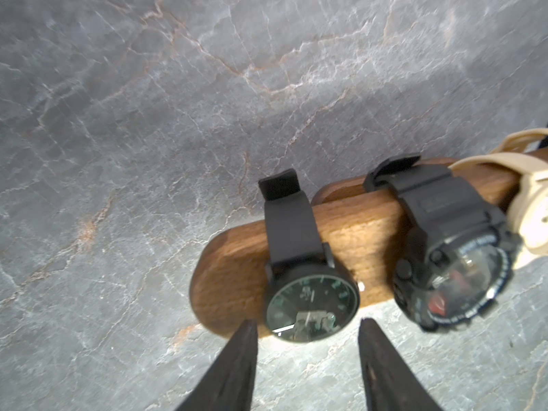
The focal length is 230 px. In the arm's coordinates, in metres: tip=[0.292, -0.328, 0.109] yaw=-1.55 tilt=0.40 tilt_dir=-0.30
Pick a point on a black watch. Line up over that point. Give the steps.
Black watch: at (313, 297)
Where the gripper would land: (304, 333)
Error right in the image: about 0.003 m
Error up in the image: about 0.017 m
Image right, in the arm's axes = (cos(yaw), sin(yaw)) = (cos(-1.55), sin(-1.55)) = (0.021, -1.000)
Image up, in the arm's axes = (-sin(yaw), cos(yaw)) = (1.000, 0.021)
Move = error right * image right + error up * image up = 0.003 * (0.021, -1.000) + 0.017 * (1.000, 0.021) = (0.017, -0.003) m
Goal = tip + move = (0.292, -0.328) + (0.017, -0.003) = (0.309, -0.331) m
Distance to move = sqrt(0.017^2 + (-0.003)^2) = 0.017 m
Lined up to begin with (within 0.02 m)? 0.017 < 0.02, so yes
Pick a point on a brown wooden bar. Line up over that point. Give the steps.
Brown wooden bar: at (363, 223)
Where the gripper would land: (304, 333)
Error right in the image: about 0.025 m
Error up in the image: about 0.042 m
Image right, in the arm's axes = (cos(yaw), sin(yaw)) = (cos(-1.55), sin(-1.55)) = (0.021, -1.000)
Image up, in the arm's axes = (-sin(yaw), cos(yaw)) = (1.000, 0.021)
Move = error right * image right + error up * image up = 0.025 * (0.021, -1.000) + 0.042 * (1.000, 0.021) = (0.043, -0.024) m
Goal = tip + move = (0.292, -0.328) + (0.043, -0.024) = (0.335, -0.352) m
Distance to move = sqrt(0.043^2 + (-0.024)^2) = 0.049 m
Lined up to begin with (within 0.02 m)? 0.049 >= 0.02, so no
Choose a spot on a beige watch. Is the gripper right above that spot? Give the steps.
Beige watch: at (542, 209)
Where the gripper would land: (304, 333)
Error right in the image: about 0.100 m
Error up in the image: about 0.047 m
Image right, in the arm's axes = (cos(yaw), sin(yaw)) = (cos(-1.55), sin(-1.55)) = (0.021, -1.000)
Image up, in the arm's axes = (-sin(yaw), cos(yaw)) = (1.000, 0.021)
Move = error right * image right + error up * image up = 0.100 * (0.021, -1.000) + 0.047 * (1.000, 0.021) = (0.049, -0.099) m
Goal = tip + move = (0.292, -0.328) + (0.049, -0.099) = (0.341, -0.427) m
Distance to move = sqrt(0.049^2 + (-0.099)^2) = 0.110 m
Lined up (within 0.02 m)? 0.110 >= 0.02, so no
